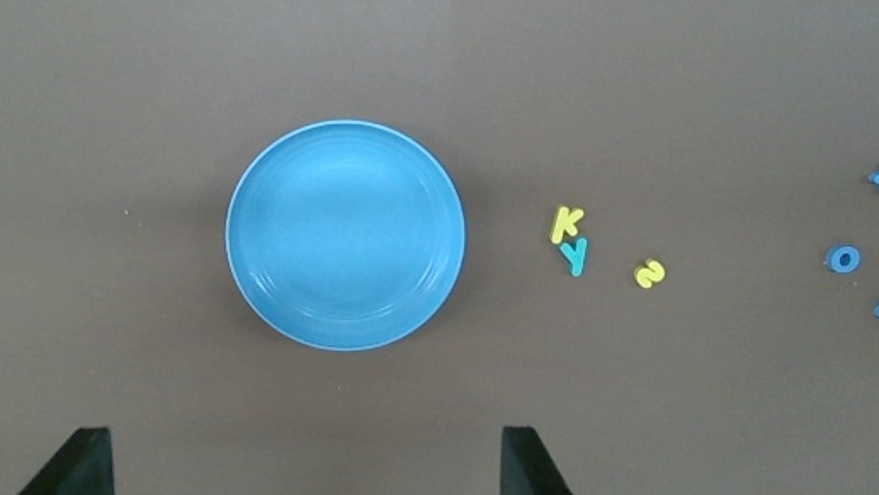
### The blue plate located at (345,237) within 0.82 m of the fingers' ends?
Yes.

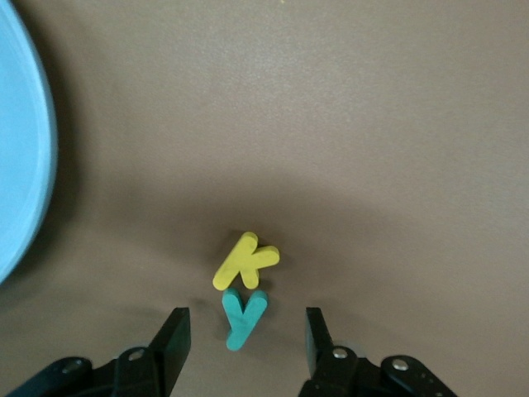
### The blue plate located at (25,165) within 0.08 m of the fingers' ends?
No.

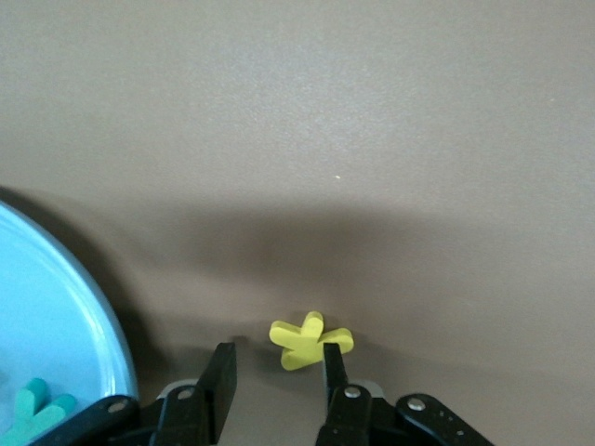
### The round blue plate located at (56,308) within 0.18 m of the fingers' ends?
Yes.

